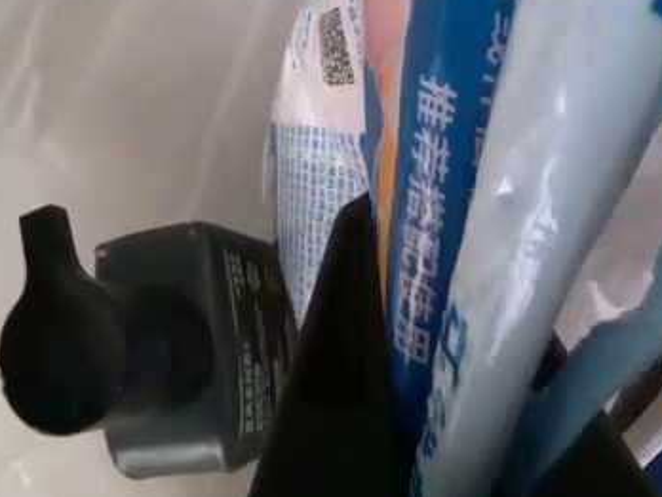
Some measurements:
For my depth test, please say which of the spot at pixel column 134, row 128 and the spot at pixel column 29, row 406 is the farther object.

The spot at pixel column 134, row 128.

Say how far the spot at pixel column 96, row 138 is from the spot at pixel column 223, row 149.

4.7 centimeters.

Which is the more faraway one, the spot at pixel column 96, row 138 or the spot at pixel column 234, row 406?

The spot at pixel column 96, row 138.

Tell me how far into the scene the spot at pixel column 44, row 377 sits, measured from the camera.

13.0 centimeters.

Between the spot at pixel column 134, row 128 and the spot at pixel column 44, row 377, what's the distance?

13.3 centimeters.

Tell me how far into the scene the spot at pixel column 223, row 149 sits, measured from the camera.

24.5 centimeters.

